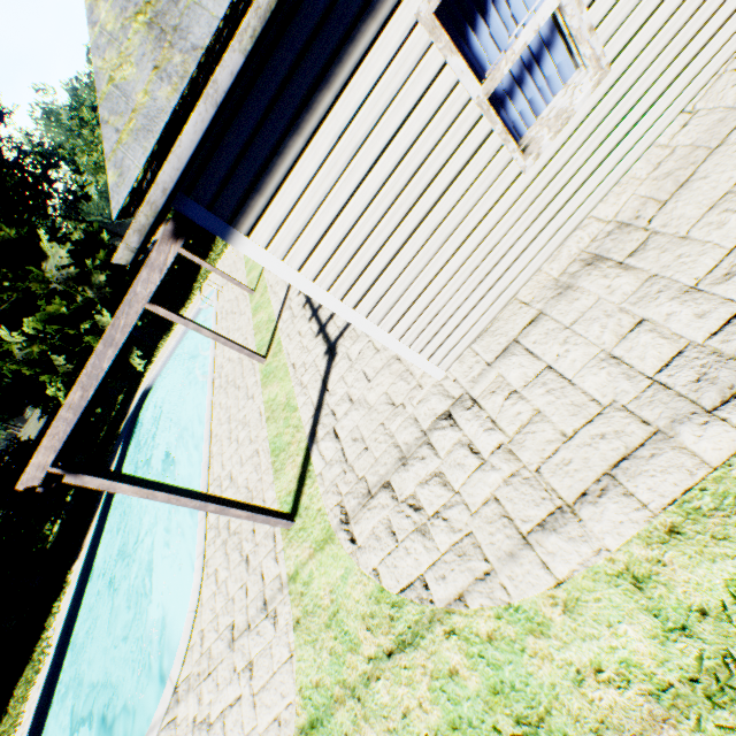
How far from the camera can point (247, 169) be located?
277 cm

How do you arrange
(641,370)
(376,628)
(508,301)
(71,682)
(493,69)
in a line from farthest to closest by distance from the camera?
1. (71,682)
2. (508,301)
3. (376,628)
4. (493,69)
5. (641,370)

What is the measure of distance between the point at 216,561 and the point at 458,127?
750 cm

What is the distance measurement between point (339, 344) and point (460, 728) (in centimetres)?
524

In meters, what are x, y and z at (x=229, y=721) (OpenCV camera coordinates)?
(-1.76, 4.49, 4.67)

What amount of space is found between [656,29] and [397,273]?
2.97m

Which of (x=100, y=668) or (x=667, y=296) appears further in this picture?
(x=100, y=668)

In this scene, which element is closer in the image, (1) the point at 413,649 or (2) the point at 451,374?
(1) the point at 413,649

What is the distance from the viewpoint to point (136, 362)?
25922mm

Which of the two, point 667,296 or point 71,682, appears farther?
point 71,682

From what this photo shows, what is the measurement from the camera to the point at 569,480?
9.72ft

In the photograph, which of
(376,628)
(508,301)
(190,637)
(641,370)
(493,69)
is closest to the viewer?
(641,370)

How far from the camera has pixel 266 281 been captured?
12578 mm

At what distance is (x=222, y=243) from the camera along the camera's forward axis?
2528 centimetres

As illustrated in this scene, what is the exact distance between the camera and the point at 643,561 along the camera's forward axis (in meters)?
2.43

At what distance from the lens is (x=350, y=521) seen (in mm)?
4609

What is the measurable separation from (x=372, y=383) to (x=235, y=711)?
15.0 ft

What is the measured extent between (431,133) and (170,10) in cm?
192

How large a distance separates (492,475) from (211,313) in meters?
19.6

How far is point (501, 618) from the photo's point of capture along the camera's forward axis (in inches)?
114

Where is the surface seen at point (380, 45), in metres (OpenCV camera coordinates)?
(0.09, -2.30, 2.62)

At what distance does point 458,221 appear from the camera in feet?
11.5

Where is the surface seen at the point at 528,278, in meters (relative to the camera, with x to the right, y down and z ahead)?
(1.80, -1.00, 4.13)
